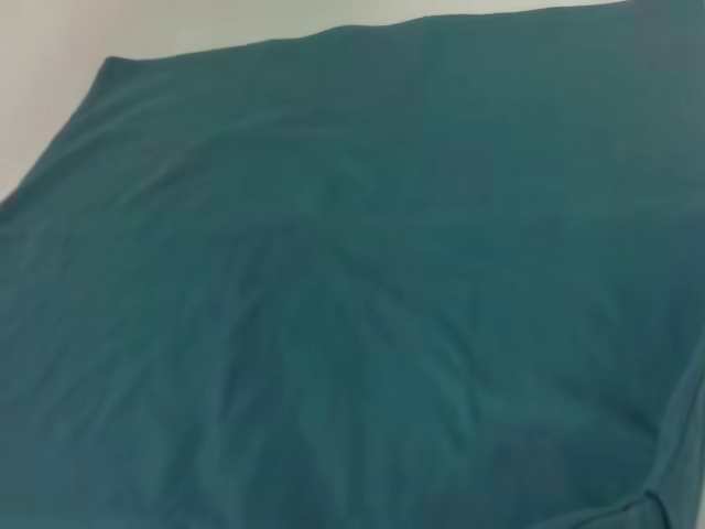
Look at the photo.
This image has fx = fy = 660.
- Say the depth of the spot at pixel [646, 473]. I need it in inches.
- 10.2 inches.
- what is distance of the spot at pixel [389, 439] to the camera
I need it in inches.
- 11.7 inches.
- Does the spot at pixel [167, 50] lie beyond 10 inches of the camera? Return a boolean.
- True
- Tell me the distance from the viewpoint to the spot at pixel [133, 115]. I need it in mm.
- 563 millimetres.
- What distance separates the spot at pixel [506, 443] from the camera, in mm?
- 282 millimetres.
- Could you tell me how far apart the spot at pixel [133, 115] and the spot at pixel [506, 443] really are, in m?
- 0.427 metres.
